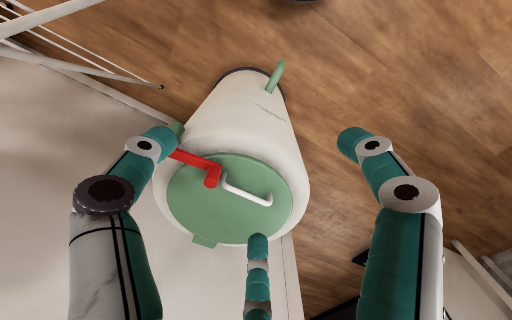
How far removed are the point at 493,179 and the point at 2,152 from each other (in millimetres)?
2227

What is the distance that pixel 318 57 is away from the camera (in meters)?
0.83

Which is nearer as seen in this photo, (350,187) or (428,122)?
(428,122)

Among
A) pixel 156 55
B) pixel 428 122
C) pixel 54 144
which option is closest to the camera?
pixel 54 144

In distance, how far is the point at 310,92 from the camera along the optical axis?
91.3 cm

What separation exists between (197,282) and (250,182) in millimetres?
351

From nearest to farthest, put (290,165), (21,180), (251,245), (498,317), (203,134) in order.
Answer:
(251,245), (203,134), (290,165), (21,180), (498,317)

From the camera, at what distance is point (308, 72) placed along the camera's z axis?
0.86m

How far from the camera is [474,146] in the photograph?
1.05 meters

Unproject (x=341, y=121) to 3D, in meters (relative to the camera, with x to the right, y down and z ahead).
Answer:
(0.441, -0.199, 0.990)

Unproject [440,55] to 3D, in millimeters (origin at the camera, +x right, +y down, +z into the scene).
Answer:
(784, -444, 816)

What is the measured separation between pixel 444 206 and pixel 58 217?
196.9 cm

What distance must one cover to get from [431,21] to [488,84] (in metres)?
0.44

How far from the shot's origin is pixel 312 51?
2.686 feet

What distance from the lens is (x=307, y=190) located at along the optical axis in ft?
1.31

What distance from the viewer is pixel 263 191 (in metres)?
0.38

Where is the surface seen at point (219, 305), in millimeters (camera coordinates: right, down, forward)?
(-95, 379, 500)

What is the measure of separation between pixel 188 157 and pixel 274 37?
71.8 centimetres

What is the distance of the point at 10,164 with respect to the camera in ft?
1.62

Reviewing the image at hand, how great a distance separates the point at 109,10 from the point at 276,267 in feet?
3.83

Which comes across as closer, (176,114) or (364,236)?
(176,114)

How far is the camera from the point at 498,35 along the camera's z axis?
0.77m

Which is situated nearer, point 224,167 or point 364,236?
point 224,167
